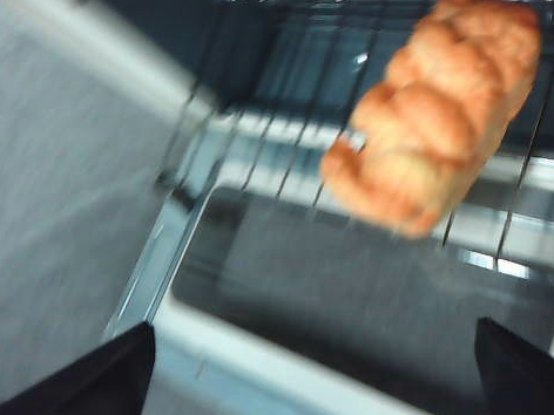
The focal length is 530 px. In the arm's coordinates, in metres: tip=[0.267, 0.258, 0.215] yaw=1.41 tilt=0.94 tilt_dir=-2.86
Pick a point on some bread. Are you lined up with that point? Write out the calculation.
Bread: at (450, 94)
Spot straight below the gripper: (497, 408)
Offset right in the picture ≈ 0.023 m (measured parallel to the ground, though from here the point appears left of the landing spot)
Offset up in the picture ≈ 0.105 m
Picture right, in the arm's axes = (cos(yaw), sin(yaw)) = (cos(1.41), sin(1.41)) = (0.160, 0.987)
Picture up, in the arm's axes = (-sin(yaw), cos(yaw)) = (-0.987, 0.160)
Move = offset right * picture right + offset up * picture up = 0.023 * (0.160, 0.987) + 0.105 * (-0.987, 0.160) = (-0.100, 0.040) m
Target = tip + move = (0.267, 0.258) + (-0.100, 0.040) = (0.167, 0.298) m
Distance to move = sqrt((-0.100)^2 + 0.040^2) = 0.108 m
Lined up (within 0.02 m)? 0.108 >= 0.02, so no
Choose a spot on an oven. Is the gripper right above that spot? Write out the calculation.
Oven: at (322, 328)
Spot straight below the gripper: (497, 408)
Offset right in the picture ≈ -0.096 m
Offset up in the picture ≈ 0.049 m
Picture right, in the arm's axes = (cos(yaw), sin(yaw)) = (cos(1.41), sin(1.41)) = (0.160, 0.987)
Picture up, in the arm's axes = (-sin(yaw), cos(yaw)) = (-0.987, 0.160)
Move = offset right * picture right + offset up * picture up = -0.096 * (0.160, 0.987) + 0.049 * (-0.987, 0.160) = (-0.064, -0.087) m
Target = tip + move = (0.267, 0.258) + (-0.064, -0.087) = (0.203, 0.171) m
Distance to move = sqrt((-0.064)^2 + (-0.087)^2) = 0.108 m
Lined up (within 0.02 m)? 0.108 >= 0.02, so no
